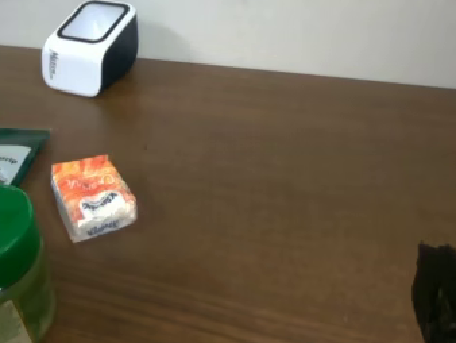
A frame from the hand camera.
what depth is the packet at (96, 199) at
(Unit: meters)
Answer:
0.338 m
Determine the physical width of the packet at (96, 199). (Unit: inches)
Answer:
2.1 in
